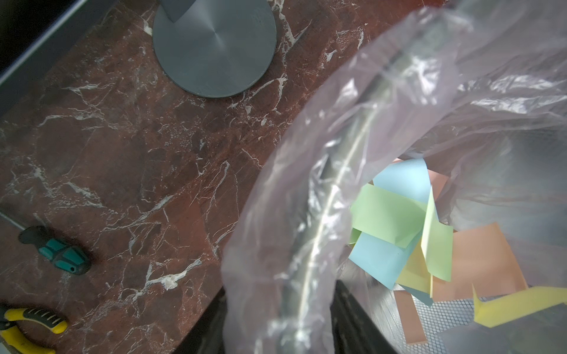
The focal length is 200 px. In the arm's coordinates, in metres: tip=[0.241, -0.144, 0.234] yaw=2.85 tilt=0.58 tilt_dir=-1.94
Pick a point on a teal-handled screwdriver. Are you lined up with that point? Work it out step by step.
Teal-handled screwdriver: pixel (66, 256)
Spot straight below the gripper: (276, 225)
Gap right in the image ≈ -0.296 m
Gap up in the image ≈ -0.033 m
Image right, in the arm's axes = (cos(yaw), sin(yaw)) = (cos(2.85), sin(2.85)) = (-0.958, 0.287)
Image up, in the arm's axes = (-sin(yaw), cos(yaw)) = (-0.287, -0.958)
Move = gap right * image right + gap up * image up = -0.296 * (-0.958, 0.287) + (-0.033) * (-0.287, -0.958) = (0.293, -0.053) m
Goal = tip + move = (0.241, -0.144) + (0.293, -0.053) = (0.534, -0.197) m
Distance to move = sqrt(0.293^2 + (-0.053)^2) = 0.298 m
Lined up (within 0.02 m)? 0.298 >= 0.02, so no
